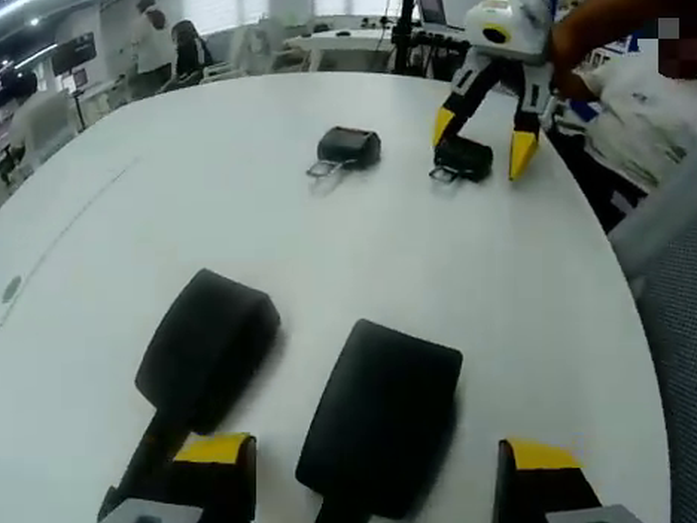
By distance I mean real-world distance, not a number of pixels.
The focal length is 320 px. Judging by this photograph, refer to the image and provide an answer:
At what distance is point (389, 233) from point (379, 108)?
30.2cm

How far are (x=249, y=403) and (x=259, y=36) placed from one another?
4.826 m

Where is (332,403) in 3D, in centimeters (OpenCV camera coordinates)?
(-0.7, 5.5, 11.5)

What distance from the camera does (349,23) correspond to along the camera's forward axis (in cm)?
345.8

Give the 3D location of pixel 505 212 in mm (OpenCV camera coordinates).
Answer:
(136, -46, 251)

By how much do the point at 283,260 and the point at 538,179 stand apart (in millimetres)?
283

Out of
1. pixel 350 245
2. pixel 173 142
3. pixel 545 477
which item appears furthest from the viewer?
pixel 173 142

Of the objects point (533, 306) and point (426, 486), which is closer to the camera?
point (426, 486)

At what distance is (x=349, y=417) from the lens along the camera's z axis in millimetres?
110

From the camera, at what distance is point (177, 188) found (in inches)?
11.63

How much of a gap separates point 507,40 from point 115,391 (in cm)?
41.9

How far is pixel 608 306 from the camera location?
0.175 meters

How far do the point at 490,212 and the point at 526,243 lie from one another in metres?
0.043

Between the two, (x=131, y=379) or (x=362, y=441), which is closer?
(x=362, y=441)

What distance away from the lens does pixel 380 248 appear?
0.218 metres

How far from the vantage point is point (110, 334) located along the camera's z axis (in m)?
0.170

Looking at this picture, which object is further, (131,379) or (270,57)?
(270,57)

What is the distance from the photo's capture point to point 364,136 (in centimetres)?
28.9

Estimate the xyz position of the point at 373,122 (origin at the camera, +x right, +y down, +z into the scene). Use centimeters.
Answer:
(3.0, -18.6, 39.4)

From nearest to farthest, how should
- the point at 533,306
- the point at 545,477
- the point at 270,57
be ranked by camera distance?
the point at 545,477
the point at 533,306
the point at 270,57

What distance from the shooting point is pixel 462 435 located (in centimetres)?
12.6

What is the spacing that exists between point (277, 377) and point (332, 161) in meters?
0.208

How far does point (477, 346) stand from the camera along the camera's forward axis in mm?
161
